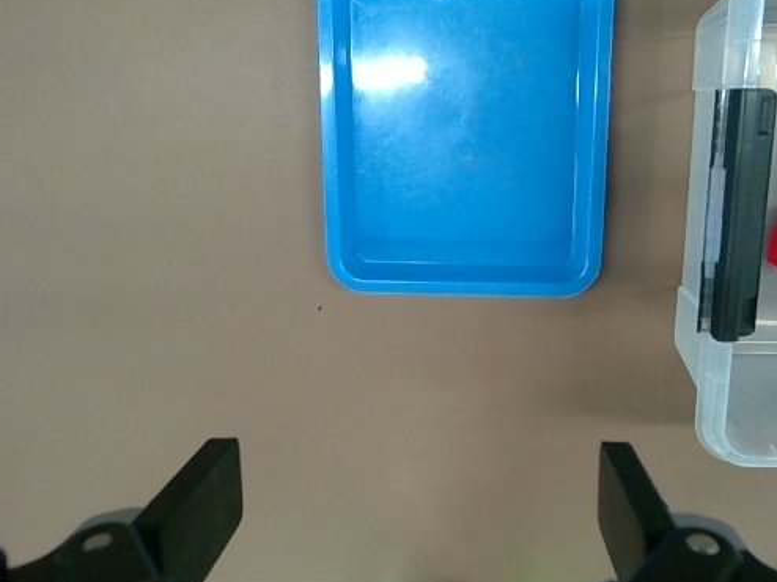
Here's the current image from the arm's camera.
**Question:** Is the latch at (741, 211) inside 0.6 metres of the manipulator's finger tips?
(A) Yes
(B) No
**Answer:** (A)

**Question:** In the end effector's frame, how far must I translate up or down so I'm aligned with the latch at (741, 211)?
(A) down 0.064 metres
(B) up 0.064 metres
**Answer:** (B)

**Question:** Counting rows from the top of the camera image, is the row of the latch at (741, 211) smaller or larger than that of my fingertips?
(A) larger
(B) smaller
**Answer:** (B)

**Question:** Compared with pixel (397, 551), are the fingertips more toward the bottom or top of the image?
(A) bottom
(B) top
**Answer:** (B)

